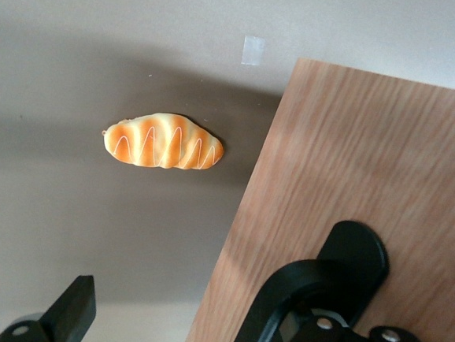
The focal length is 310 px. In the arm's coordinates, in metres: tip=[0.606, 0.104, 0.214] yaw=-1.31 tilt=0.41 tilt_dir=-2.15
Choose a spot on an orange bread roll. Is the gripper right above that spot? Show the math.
Orange bread roll: pixel (164, 141)
Spot straight below the gripper: (144, 144)
Offset right in the image ~ 0.021 m
Offset up in the image ~ 0.001 m
Image right, in the arm's axes = (cos(yaw), sin(yaw)) = (cos(-1.31), sin(-1.31)) = (0.258, -0.966)
Image up, in the arm's axes = (-sin(yaw), cos(yaw)) = (0.966, 0.258)
Move = offset right * image right + offset up * image up = 0.021 * (0.258, -0.966) + 0.001 * (0.966, 0.258) = (0.006, -0.020) m
Target = tip + move = (0.606, 0.104) + (0.006, -0.020) = (0.612, 0.084) m
Distance to move = sqrt(0.006**2 + (-0.020)**2) = 0.021 m
Lined up (within 0.02 m)? 0.021 >= 0.02, so no
